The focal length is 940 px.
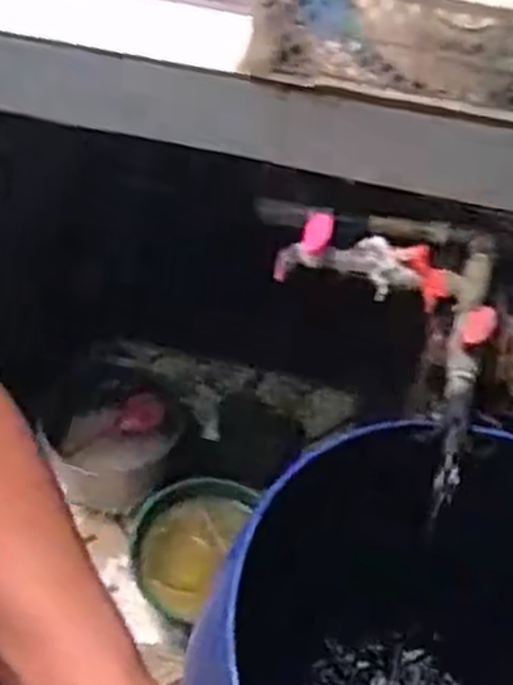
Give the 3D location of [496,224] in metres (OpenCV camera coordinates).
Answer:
(0.264, -0.130, 1.022)

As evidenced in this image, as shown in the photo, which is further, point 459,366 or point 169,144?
point 169,144

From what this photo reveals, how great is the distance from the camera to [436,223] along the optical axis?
3.491ft

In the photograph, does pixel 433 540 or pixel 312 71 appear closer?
pixel 312 71

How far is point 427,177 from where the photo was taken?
1.001m

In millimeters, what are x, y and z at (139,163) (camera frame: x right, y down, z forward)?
(-136, -209, 1078)

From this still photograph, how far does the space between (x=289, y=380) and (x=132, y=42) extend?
37.88 inches

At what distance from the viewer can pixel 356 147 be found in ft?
3.259

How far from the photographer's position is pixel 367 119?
0.965 m

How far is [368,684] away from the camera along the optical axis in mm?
987

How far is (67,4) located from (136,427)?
0.818 m

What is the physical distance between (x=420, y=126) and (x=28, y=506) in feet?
2.213

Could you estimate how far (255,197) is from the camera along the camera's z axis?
110.1 cm

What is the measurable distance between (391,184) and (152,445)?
0.782 meters

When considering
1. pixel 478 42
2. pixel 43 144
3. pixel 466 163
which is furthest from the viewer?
pixel 43 144

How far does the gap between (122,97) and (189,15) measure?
0.115 meters

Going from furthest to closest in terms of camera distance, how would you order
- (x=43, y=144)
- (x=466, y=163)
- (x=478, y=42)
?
(x=43, y=144)
(x=466, y=163)
(x=478, y=42)

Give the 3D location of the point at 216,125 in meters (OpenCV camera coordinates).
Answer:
(-0.043, -0.236, 1.005)

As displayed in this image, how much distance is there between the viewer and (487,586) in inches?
42.92

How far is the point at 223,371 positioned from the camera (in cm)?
183.7

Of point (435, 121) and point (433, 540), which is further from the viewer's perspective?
point (433, 540)

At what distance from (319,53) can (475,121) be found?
0.570 feet

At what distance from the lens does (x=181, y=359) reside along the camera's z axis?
1835 millimetres
